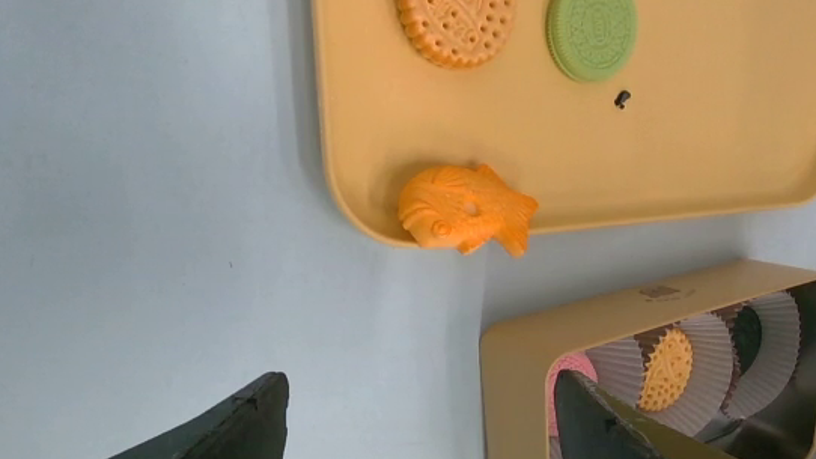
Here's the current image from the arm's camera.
Operator: To grasp the orange fish-shaped snack, what opening width is needed? In millimetres, please. Reply in plain English.
Robot: I'd estimate 33 millimeters.
Operator: Measure how far the paper cup at (771, 370) and the orange fish-shaped snack at (459, 208) are from each other. In millimetres, please. Reply in plain English.
Robot: ~234 millimeters
